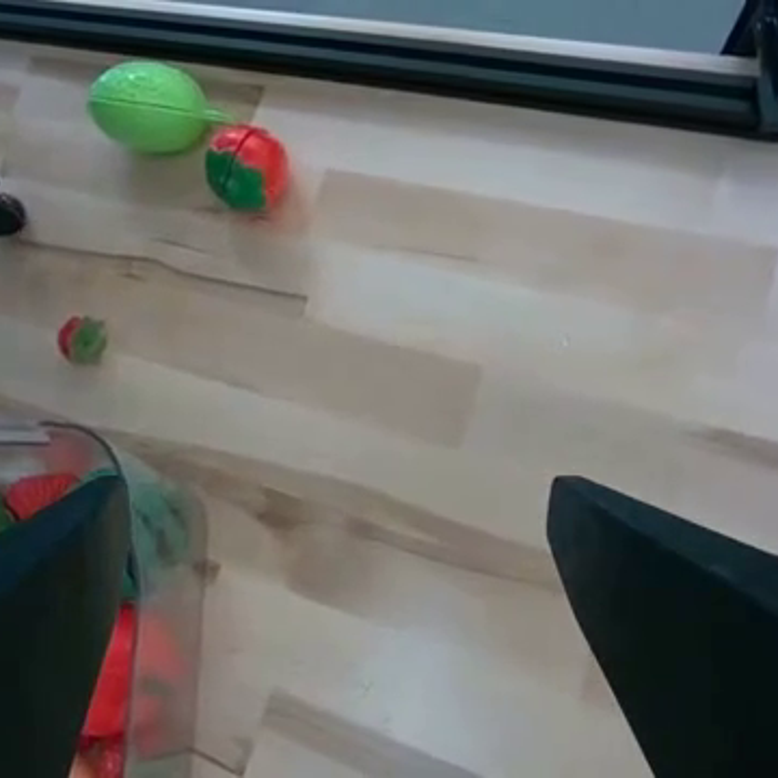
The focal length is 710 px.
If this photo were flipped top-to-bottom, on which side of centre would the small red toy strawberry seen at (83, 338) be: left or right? Left
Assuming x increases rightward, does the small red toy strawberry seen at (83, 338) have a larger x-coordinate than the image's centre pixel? No
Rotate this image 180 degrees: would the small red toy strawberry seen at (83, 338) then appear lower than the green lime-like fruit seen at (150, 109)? No
